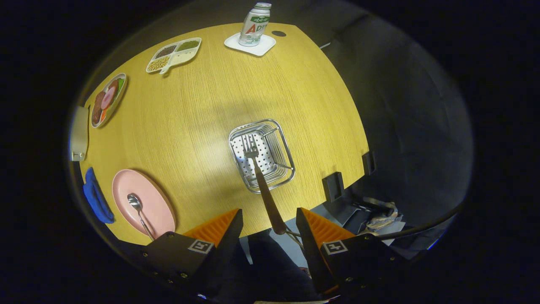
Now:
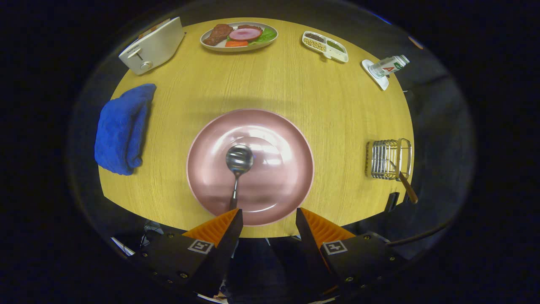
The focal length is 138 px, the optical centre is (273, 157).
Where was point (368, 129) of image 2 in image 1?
[229, 123]
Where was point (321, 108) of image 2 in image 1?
[162, 136]
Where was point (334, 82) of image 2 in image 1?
[174, 95]
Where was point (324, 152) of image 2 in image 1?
[178, 178]
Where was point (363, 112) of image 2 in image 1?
[215, 106]
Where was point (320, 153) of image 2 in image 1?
[175, 180]
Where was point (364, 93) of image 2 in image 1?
[220, 79]
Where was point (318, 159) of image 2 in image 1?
[176, 186]
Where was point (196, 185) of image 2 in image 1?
[132, 225]
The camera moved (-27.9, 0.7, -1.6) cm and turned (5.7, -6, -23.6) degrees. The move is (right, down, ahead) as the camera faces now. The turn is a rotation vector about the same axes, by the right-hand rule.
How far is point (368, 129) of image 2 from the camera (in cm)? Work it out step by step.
Same point in image 1: (229, 123)
Lens distortion: too large to triangulate
Estimated depth ≈ 29.7 cm
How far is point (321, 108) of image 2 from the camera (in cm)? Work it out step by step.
Same point in image 1: (162, 136)
Lens distortion: too large to triangulate
Estimated depth ≈ 26.7 cm
